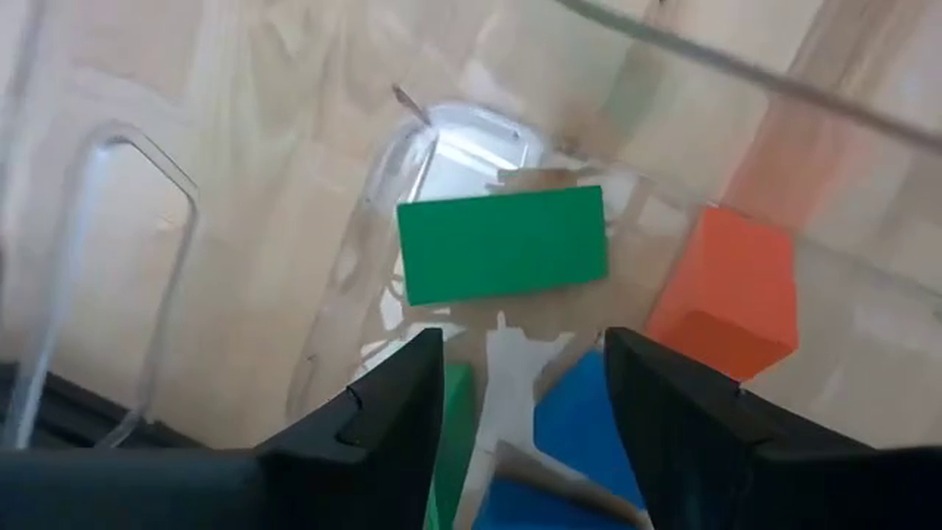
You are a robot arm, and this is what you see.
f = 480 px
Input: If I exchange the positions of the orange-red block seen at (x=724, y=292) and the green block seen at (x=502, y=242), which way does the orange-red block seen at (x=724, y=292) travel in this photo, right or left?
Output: Left.
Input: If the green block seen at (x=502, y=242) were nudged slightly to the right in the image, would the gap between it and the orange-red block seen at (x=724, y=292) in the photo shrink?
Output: Yes.
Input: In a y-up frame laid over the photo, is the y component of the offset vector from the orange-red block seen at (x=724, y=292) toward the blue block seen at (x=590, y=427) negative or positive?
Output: Negative.
